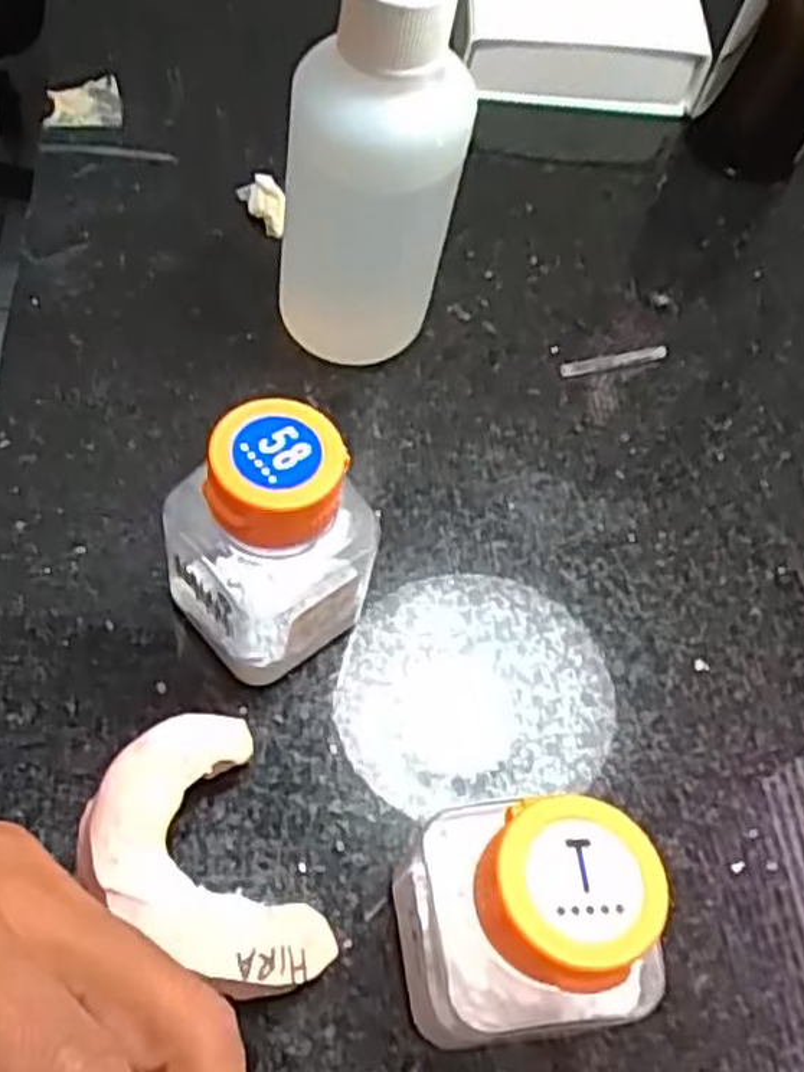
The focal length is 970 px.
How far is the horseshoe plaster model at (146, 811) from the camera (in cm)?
21.9
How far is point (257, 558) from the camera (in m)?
0.21
